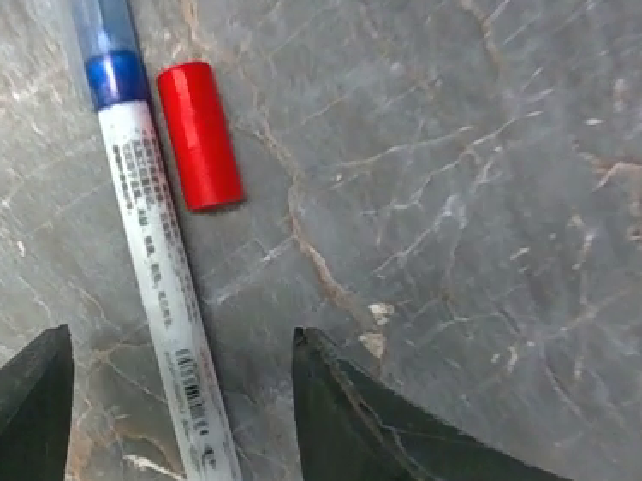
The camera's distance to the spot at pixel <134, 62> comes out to 152 mm.
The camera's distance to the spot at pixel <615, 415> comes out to 178 mm.
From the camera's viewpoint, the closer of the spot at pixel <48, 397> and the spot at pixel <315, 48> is the spot at pixel <48, 397>.
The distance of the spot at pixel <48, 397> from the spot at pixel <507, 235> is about 107 mm.
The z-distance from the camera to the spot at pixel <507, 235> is 173 mm.
